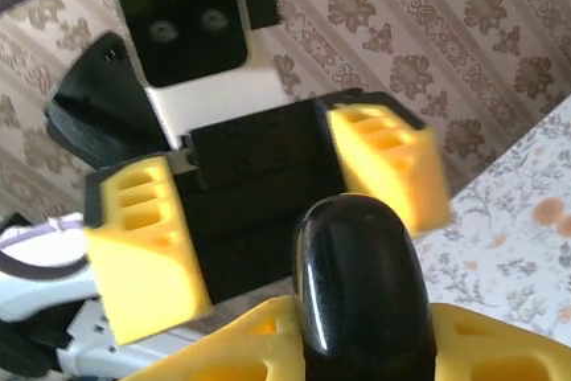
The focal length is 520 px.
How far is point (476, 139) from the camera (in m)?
0.811
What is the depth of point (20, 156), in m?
0.680
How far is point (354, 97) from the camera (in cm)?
20.7
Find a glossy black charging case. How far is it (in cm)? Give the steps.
Pixel: (356, 306)
Edge pixels: (303, 329), (431, 318)
Apparent size = sqrt((431 - 303)^2 + (329 - 318)^2) = 128 px
Physical size: about 1.9 cm
Depth = focal length * physical size / apparent size = 520 * 1.9 / 128 = 7.7 cm
